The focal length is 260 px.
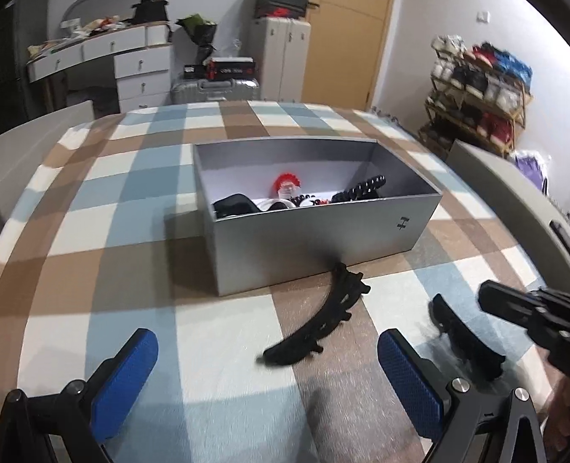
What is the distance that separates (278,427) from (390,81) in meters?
2.598

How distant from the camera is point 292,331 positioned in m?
0.151

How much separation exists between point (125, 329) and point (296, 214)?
0.125 metres

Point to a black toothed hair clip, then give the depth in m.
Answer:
(319, 325), 0.146 m

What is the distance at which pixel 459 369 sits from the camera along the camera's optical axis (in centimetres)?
13.9

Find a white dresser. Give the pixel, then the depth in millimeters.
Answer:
(131, 68), 1092 millimeters

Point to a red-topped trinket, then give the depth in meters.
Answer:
(286, 184), 0.229 meters

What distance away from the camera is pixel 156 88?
1.253 metres

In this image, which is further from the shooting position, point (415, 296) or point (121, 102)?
point (121, 102)

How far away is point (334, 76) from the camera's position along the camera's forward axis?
1.963m

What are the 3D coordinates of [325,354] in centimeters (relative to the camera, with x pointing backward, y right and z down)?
(-14.2, 2.5, 7.3)

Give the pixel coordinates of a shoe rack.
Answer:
(477, 89)

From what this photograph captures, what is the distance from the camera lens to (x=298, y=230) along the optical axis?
0.473ft

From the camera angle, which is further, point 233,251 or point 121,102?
point 121,102

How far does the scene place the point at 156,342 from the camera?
3.90 inches

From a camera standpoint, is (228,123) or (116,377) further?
(228,123)

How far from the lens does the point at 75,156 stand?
11.28 inches

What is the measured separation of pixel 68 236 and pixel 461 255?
1.295 feet

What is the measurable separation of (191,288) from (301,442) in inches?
4.65

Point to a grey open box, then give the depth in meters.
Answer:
[321,240], 0.158 meters

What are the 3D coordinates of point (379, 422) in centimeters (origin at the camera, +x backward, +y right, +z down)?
(-11.1, 5.7, 10.6)

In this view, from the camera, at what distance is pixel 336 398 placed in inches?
4.77

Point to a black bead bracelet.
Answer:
[363, 188]
